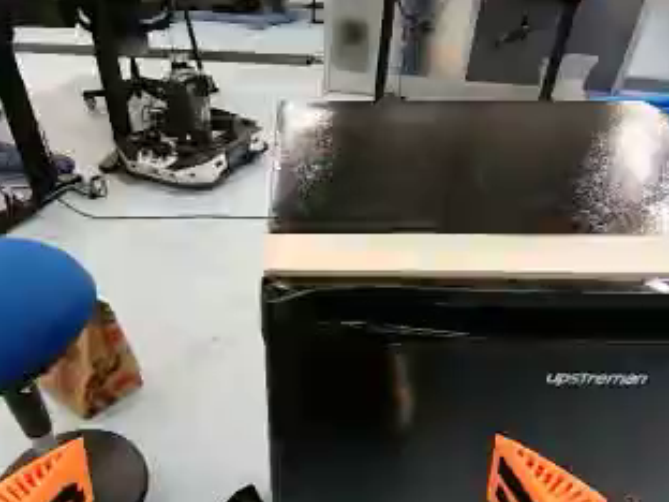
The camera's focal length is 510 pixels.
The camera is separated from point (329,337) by 34.0 cm.
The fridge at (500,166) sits 51.6 cm from the camera.
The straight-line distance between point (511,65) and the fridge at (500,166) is 291.0 cm.
